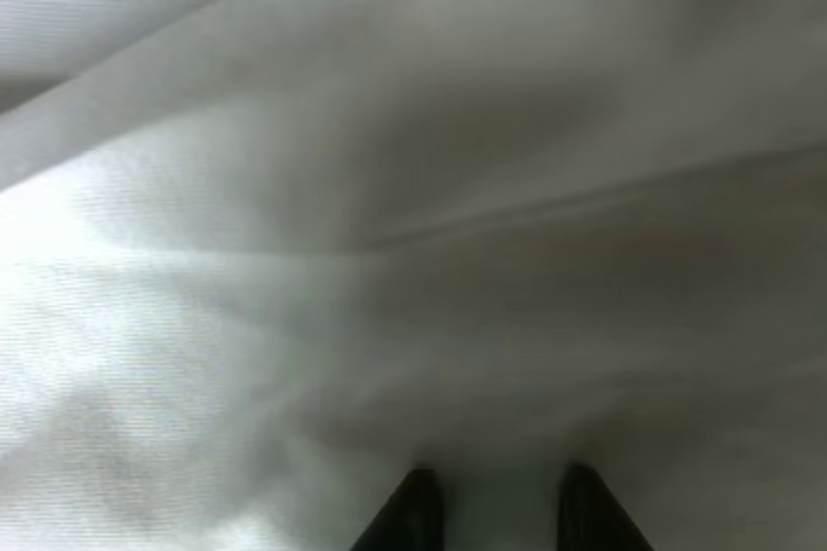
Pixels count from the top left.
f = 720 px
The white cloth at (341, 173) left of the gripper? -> Yes.
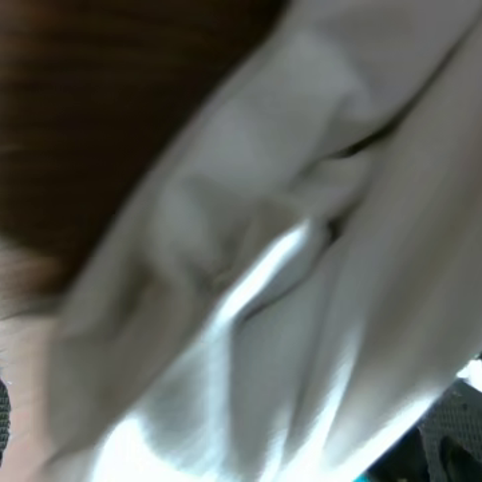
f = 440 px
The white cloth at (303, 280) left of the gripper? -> No.
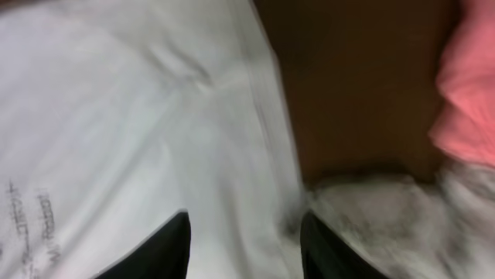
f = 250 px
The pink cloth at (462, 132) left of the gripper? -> No.
